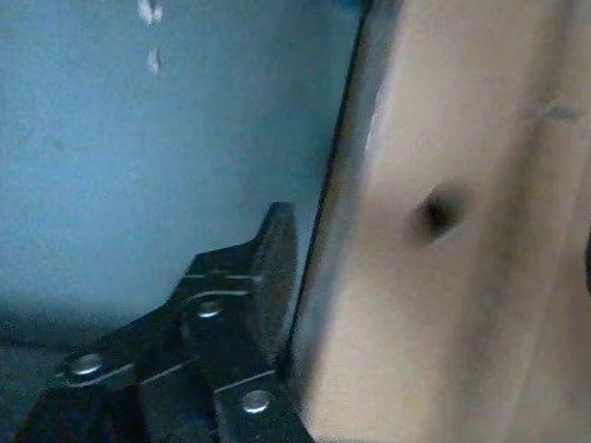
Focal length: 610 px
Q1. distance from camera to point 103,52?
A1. Roughly 10.9 in.

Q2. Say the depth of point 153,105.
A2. That's 11.1 in.

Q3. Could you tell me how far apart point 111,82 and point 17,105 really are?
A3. 1.5 in

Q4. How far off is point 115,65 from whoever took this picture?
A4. Estimated at 10.9 in.

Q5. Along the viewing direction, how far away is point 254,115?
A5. It's roughly 11.2 in from the lens.

